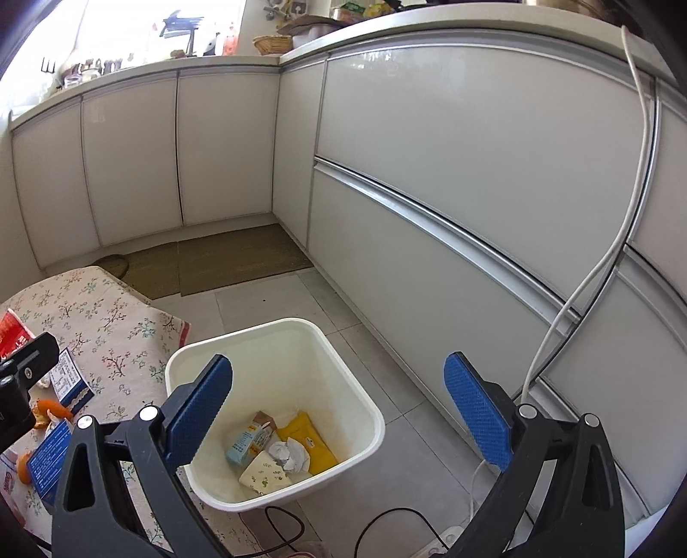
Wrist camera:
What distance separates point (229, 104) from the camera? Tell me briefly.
Looks like 30.0 inches.
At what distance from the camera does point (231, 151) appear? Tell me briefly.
I'd say 34.9 inches.
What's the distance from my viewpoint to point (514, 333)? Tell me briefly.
It's about 12.2 inches away.
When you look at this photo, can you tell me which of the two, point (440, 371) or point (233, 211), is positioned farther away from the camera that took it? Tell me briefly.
Point (233, 211) is the more distant one.
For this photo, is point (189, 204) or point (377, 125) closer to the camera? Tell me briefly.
Point (377, 125) is nearer.
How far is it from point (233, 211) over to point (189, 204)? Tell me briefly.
Around 7.8 inches.
